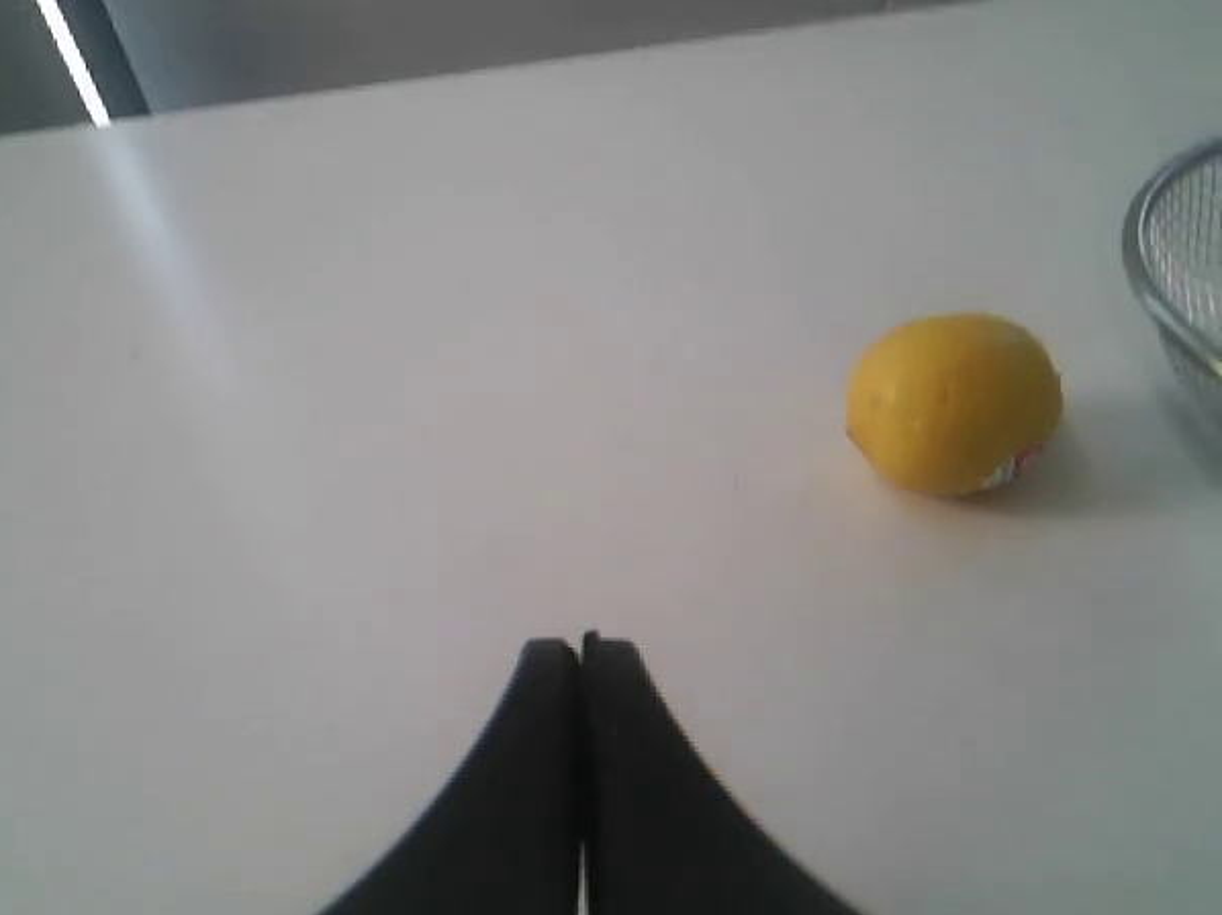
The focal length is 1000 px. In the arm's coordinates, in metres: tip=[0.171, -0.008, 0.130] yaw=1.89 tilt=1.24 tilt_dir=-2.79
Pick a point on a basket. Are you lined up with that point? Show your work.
Basket: at (1180, 264)
Where the gripper would land if lowered straight down: below the picture
Error right in the picture ~ 0.201 m
Error up in the picture ~ 0.236 m
Picture right, in the arm's axes = (cos(yaw), sin(yaw)) = (cos(1.89), sin(1.89)) = (-0.314, 0.949)
Picture up, in the arm's axes = (-sin(yaw), cos(yaw)) = (-0.949, -0.314)
Move = error right * picture right + error up * picture up = 0.201 * (-0.314, 0.949) + 0.236 * (-0.949, -0.314) = (-0.287, 0.117) m
Target = tip + move = (0.171, -0.008) + (-0.287, 0.117) = (-0.116, 0.109) m
Distance to move = sqrt((-0.287)**2 + 0.117**2) = 0.310 m
Lined up (within 0.02 m)? 0.310 >= 0.02, so no
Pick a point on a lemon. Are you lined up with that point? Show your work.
Lemon: at (953, 405)
Where the gripper would land if lowered straight down: below the picture
Error right in the picture ~ 0.103 m
Error up in the picture ~ 0.162 m
Picture right, in the arm's axes = (cos(yaw), sin(yaw)) = (cos(1.89), sin(1.89)) = (-0.314, 0.949)
Picture up, in the arm's axes = (-sin(yaw), cos(yaw)) = (-0.949, -0.314)
Move = error right * picture right + error up * picture up = 0.103 * (-0.314, 0.949) + 0.162 * (-0.949, -0.314) = (-0.186, 0.047) m
Target = tip + move = (0.171, -0.008) + (-0.186, 0.047) = (-0.015, 0.039) m
Distance to move = sqrt((-0.186)**2 + 0.047**2) = 0.192 m
Lined up (within 0.02 m)? 0.192 >= 0.02, so no
